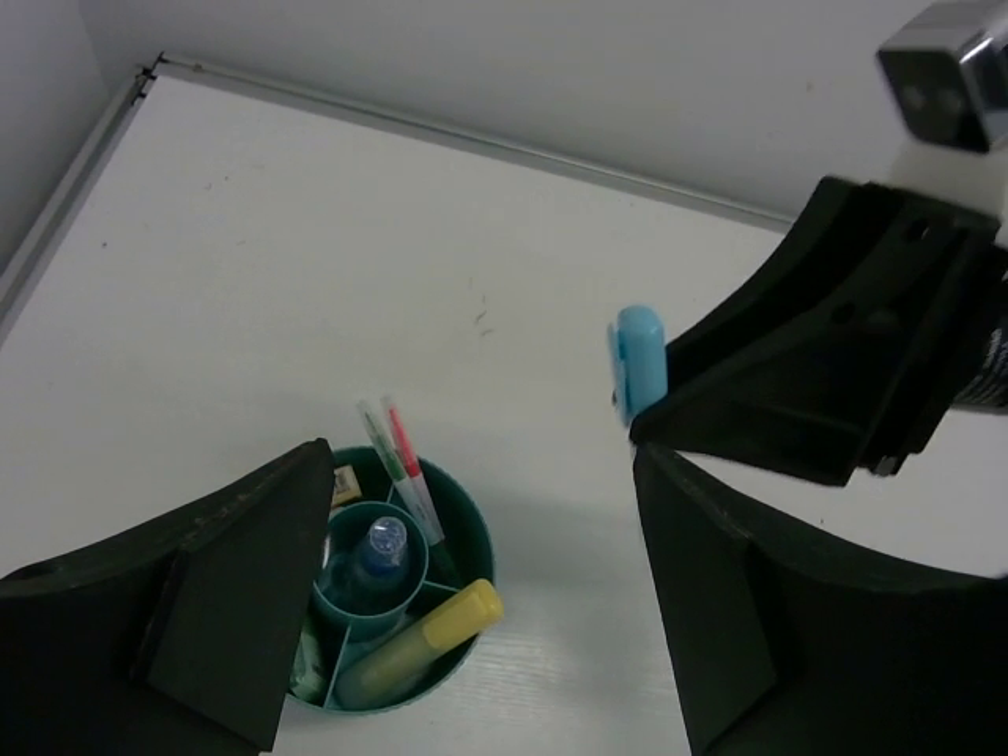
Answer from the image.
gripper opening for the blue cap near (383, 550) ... 2.3 cm
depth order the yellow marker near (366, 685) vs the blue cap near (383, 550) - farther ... the yellow marker
